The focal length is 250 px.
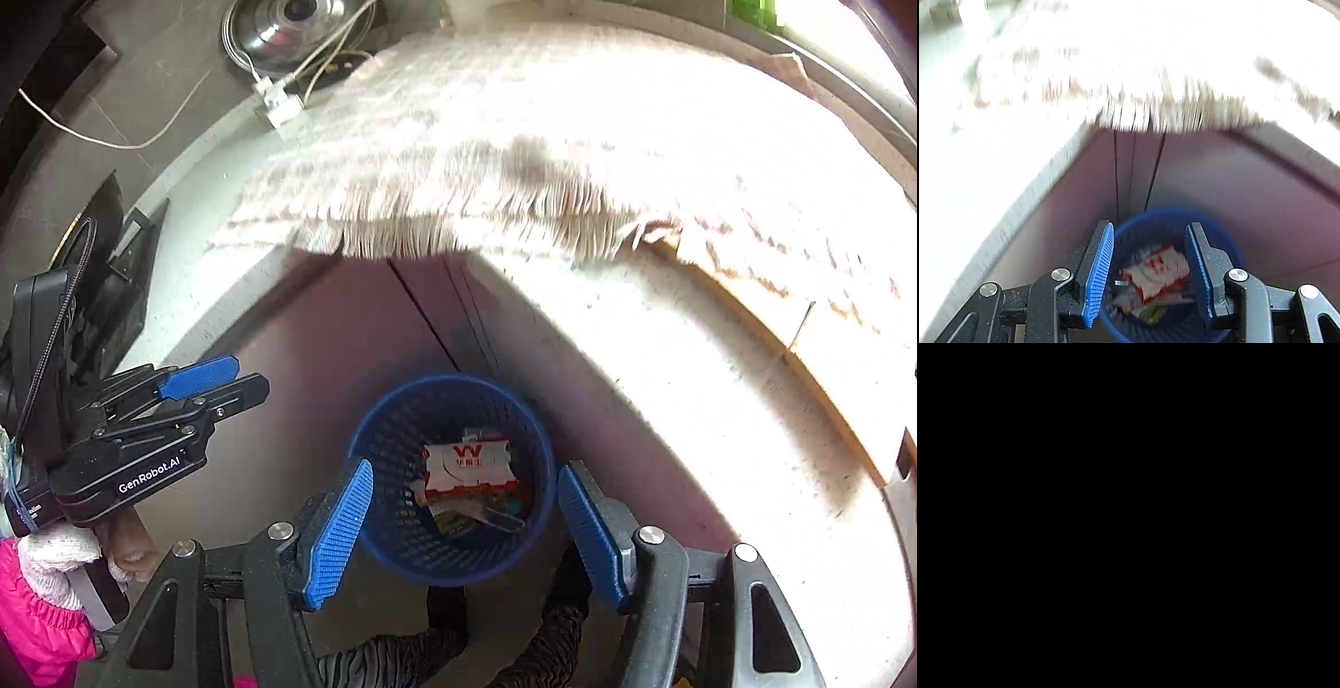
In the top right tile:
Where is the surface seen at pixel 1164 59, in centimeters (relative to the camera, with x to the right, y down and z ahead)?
(3.1, -10.1, 20.5)

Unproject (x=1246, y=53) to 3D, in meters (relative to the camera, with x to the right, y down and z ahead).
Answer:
(0.118, -0.121, 0.211)

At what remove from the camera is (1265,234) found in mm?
378

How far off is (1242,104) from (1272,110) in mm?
31

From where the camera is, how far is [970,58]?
220 mm

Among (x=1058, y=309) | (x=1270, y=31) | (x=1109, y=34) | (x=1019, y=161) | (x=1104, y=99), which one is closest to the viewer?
(x=1058, y=309)

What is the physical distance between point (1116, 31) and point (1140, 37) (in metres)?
0.026

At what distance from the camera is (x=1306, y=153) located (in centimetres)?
18.3

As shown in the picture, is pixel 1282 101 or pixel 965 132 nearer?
pixel 965 132

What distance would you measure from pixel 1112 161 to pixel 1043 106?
7.18 inches

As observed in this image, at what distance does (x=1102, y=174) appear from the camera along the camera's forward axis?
1.104 feet

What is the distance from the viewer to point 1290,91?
0.195m

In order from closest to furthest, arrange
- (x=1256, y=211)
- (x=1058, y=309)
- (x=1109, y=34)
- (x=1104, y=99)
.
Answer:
(x=1058, y=309), (x=1104, y=99), (x=1109, y=34), (x=1256, y=211)

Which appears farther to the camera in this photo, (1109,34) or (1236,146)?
(1236,146)

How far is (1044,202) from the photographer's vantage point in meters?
0.227

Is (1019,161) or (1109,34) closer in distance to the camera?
(1019,161)

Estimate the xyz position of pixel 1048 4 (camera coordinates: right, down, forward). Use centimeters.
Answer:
(-11.5, -22.5, 26.3)

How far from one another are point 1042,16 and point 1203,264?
0.305 m

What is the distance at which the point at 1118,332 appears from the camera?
304 mm

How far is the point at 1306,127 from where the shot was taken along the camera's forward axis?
0.602 feet

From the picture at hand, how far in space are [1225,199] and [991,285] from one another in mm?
359

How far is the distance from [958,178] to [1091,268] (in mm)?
135

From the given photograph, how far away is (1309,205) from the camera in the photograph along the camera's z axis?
0.854 ft
